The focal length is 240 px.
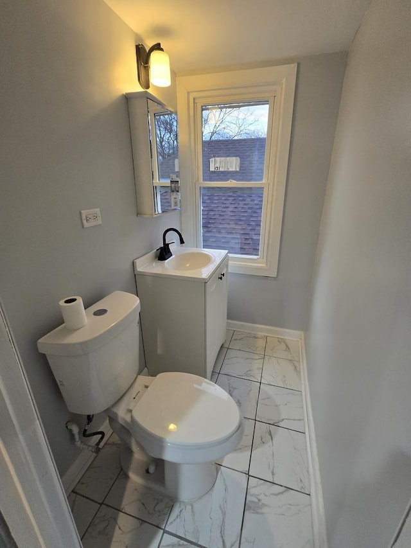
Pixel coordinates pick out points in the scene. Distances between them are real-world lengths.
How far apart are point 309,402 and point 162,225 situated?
60.5 inches

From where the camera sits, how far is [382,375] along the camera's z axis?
62 cm

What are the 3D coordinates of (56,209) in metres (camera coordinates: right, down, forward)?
(-0.59, -0.26, 0.94)

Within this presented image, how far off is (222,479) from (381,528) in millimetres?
818

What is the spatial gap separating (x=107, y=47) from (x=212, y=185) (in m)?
1.07

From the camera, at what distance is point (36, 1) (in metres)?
0.80

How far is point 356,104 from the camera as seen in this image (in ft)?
3.75

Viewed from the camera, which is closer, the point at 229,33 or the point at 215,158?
the point at 229,33

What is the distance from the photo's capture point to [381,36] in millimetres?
892

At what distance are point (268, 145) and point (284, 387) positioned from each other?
1.77 m

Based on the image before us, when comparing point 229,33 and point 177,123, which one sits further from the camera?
point 177,123

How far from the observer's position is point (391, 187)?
697 millimetres

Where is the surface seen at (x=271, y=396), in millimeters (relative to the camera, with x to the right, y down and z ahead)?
(450, 830, 1618)

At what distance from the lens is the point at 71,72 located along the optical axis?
3.11ft

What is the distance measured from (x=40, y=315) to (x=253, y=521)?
4.04 feet

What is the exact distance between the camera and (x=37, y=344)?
876 mm

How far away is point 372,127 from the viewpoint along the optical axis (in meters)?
0.90

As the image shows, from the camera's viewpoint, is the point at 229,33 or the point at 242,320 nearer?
the point at 229,33

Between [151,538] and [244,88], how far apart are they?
2.52m

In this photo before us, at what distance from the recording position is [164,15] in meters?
1.17

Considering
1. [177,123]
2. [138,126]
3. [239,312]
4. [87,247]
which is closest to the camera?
[87,247]

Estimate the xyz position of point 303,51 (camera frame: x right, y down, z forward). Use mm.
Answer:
(603, -1369, 1474)

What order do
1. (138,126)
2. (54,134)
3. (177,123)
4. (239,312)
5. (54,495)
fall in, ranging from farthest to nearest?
(239,312)
(177,123)
(138,126)
(54,134)
(54,495)
